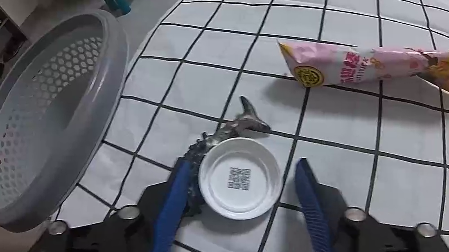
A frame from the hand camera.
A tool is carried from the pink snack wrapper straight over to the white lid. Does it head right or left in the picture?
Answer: Left
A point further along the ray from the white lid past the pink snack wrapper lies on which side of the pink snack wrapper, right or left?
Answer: Right
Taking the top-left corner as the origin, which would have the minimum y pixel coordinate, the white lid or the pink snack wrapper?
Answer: The pink snack wrapper
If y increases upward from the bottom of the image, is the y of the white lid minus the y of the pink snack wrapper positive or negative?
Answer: Negative
